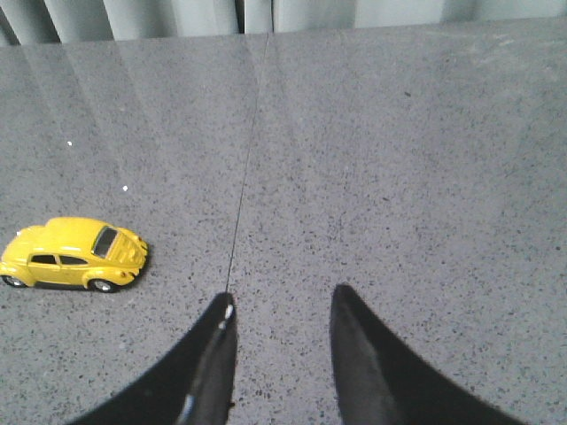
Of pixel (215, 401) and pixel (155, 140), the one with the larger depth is pixel (155, 140).
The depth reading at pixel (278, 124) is four hundred sixty-two millimetres.
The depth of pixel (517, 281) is two hundred ninety-nine millimetres.
